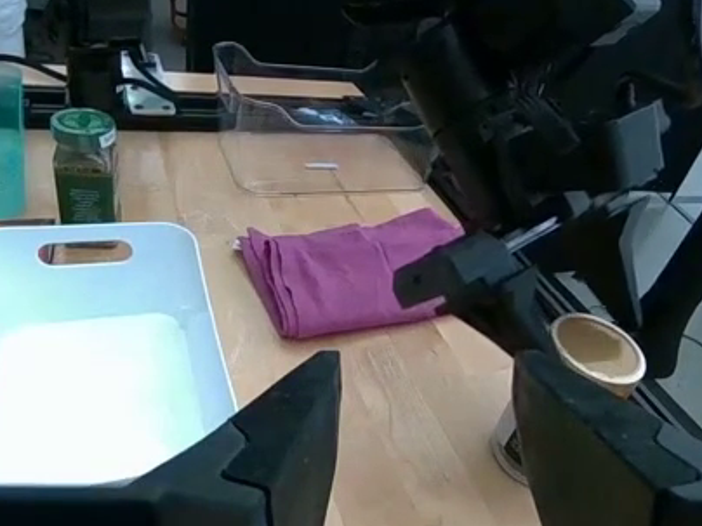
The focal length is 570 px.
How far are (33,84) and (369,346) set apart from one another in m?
0.514

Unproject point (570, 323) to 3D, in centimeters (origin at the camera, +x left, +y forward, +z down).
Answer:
(-13.3, 33.4, 3.7)

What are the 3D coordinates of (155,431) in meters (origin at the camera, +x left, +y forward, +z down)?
(0.123, 0.355, 0.106)

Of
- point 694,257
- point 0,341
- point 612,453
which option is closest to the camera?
point 612,453

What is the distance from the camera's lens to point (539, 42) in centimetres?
27.1

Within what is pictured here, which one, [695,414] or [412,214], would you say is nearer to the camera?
[412,214]

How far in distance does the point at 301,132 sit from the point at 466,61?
31.7 centimetres

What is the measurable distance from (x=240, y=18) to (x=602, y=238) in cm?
130.8

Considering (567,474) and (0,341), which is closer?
(567,474)

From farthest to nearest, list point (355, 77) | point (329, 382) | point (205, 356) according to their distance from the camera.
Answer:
point (355, 77) > point (205, 356) > point (329, 382)

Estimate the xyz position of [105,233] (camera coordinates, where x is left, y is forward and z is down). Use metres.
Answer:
(0.164, 0.382, -0.020)

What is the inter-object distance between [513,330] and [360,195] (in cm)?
37.5

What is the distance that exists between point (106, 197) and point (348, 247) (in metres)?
0.210

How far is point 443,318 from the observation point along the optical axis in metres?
0.494

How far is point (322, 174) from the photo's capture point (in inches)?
24.61

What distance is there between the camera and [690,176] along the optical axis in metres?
3.057

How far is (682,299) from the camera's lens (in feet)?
5.499

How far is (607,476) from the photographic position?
0.068m

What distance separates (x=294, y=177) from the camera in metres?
0.613

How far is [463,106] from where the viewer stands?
0.296 metres

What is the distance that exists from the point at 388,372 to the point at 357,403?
1.67 inches

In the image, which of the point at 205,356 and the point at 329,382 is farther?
the point at 205,356

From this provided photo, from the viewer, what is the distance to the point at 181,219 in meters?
0.540
